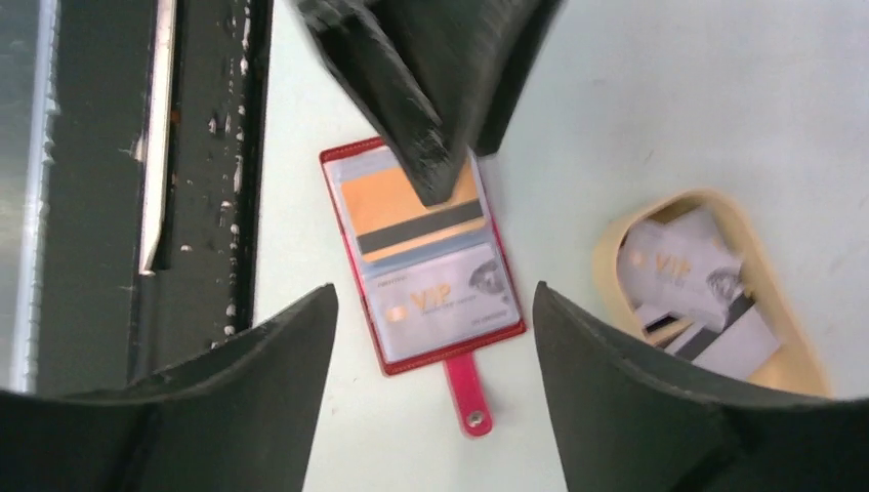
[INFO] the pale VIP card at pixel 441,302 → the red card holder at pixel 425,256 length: 32 millimetres
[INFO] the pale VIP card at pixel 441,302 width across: 57 millimetres
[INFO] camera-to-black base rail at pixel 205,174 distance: 292 millimetres
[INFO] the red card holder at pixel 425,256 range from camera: 296 millimetres
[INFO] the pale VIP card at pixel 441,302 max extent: 93 millimetres
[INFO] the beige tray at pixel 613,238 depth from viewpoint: 288 millimetres
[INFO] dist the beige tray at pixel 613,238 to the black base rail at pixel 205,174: 272 millimetres
